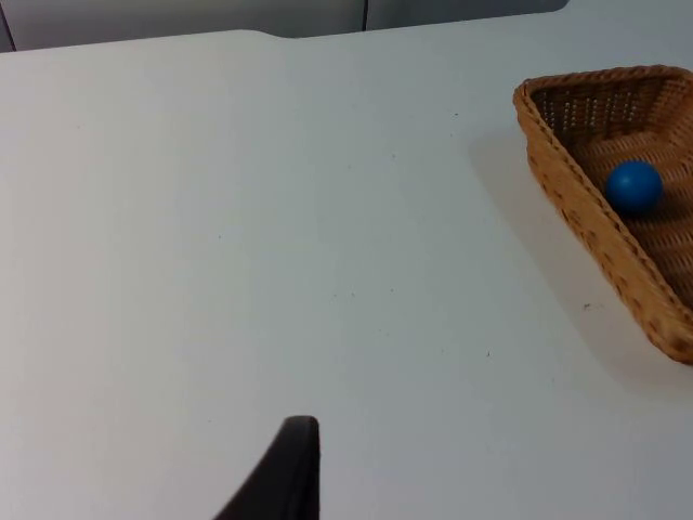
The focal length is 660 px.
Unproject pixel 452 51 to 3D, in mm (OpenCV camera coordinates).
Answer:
(115, -250, 758)

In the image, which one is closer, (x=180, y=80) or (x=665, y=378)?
(x=665, y=378)

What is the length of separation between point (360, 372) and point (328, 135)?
0.266 meters

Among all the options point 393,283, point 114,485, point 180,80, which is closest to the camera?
point 114,485

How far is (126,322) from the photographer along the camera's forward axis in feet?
1.543

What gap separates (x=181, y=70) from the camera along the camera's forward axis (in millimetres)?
685

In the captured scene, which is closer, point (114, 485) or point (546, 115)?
point (114, 485)

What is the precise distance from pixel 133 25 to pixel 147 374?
18.77 inches

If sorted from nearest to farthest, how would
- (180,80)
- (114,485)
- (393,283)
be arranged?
(114,485) < (393,283) < (180,80)

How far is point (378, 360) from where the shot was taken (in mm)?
467

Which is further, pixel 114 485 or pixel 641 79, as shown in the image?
pixel 641 79

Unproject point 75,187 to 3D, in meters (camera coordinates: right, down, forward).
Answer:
(-0.229, -0.070, 0.557)

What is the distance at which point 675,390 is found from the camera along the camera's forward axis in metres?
0.473

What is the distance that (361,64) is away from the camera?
0.722 metres

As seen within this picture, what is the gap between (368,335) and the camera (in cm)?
48.0

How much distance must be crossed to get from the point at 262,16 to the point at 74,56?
215 mm

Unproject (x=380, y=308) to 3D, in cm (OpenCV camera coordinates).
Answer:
(2.3, 2.7, 49.8)

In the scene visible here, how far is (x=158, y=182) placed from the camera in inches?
22.40

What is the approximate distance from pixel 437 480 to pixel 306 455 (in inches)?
13.35

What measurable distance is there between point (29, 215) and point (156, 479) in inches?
10.09

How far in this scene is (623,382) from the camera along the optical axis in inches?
18.63

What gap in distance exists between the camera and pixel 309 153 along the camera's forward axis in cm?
61.3

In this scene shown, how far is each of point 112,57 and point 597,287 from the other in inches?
20.61
